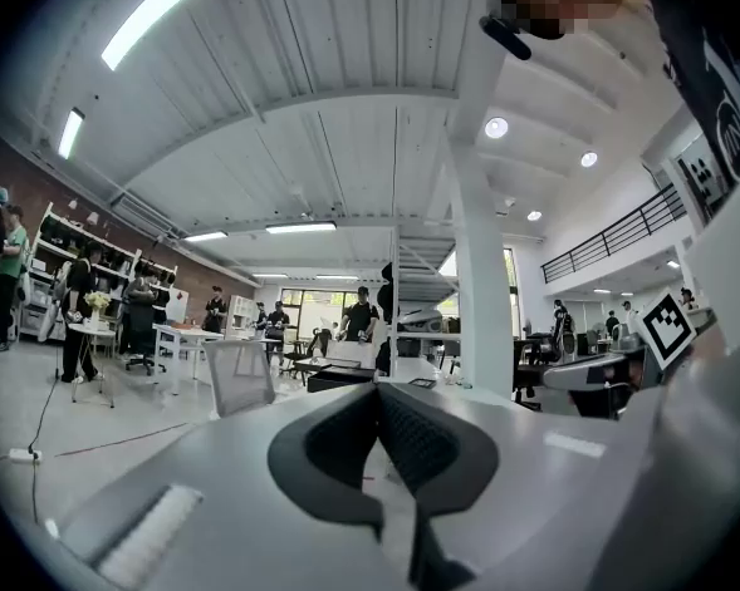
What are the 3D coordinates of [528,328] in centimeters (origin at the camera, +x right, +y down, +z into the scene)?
(580.5, 124.2, 568.1)

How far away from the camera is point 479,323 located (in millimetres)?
971

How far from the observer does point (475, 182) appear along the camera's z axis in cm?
119.1

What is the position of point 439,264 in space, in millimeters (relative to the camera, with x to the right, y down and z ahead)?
(833, -380, 2182)

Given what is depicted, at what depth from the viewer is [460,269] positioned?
4.015 feet

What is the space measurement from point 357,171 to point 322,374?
2341 mm

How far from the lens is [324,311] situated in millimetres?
5140

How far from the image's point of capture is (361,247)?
169.29 inches

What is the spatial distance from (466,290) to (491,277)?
0.173m

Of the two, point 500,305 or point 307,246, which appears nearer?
point 500,305

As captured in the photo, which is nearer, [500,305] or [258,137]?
[500,305]

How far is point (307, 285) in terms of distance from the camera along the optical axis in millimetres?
5289

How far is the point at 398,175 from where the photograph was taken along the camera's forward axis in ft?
7.061

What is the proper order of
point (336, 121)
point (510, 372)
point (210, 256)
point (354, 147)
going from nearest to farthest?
point (510, 372) → point (336, 121) → point (354, 147) → point (210, 256)

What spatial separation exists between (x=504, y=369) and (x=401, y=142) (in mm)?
2254

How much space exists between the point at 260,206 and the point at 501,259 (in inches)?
137.64

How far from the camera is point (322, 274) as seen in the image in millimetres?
5118

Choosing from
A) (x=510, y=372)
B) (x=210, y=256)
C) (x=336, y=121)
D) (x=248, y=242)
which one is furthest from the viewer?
(x=210, y=256)

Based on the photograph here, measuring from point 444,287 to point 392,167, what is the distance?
1.604m

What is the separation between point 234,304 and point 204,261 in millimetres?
1444

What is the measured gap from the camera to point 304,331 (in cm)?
504.7

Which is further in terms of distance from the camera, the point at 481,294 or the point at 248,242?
the point at 248,242

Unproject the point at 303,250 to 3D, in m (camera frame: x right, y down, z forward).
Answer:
(-1.683, -1.136, 4.578)
